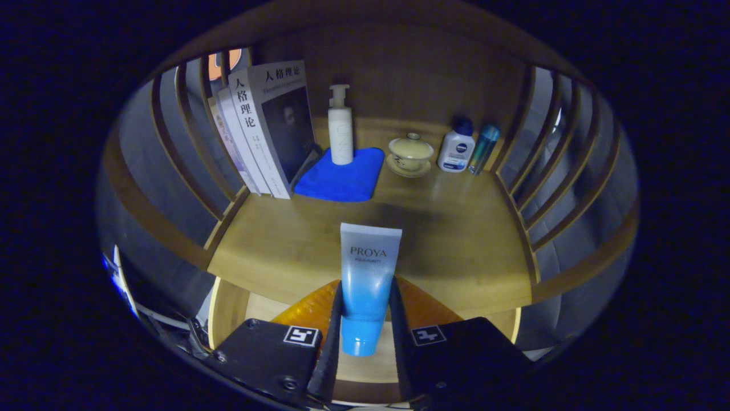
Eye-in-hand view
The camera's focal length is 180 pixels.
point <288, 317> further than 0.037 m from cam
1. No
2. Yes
2
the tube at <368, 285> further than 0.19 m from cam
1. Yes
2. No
2
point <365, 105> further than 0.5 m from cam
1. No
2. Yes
1
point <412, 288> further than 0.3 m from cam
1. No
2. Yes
1
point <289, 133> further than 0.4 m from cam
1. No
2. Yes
1
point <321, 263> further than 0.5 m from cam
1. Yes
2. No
2
